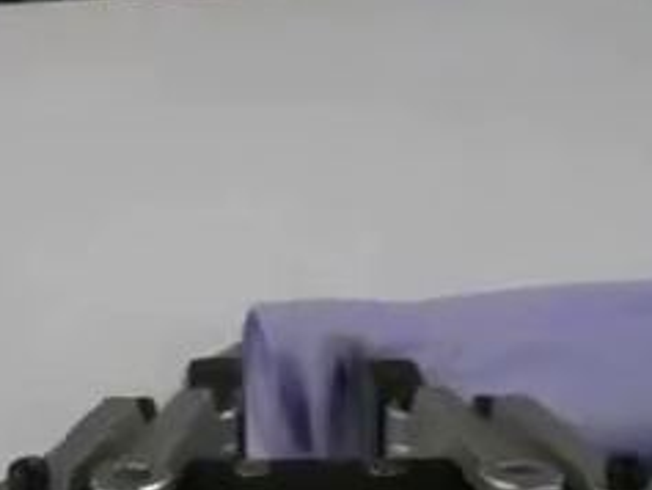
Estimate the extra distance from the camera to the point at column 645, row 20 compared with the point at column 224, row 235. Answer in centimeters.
18.1 centimeters

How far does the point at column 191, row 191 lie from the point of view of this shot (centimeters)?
38.4 centimeters

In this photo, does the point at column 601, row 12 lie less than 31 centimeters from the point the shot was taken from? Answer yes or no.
No

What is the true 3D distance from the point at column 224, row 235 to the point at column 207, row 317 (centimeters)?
4.9 centimeters

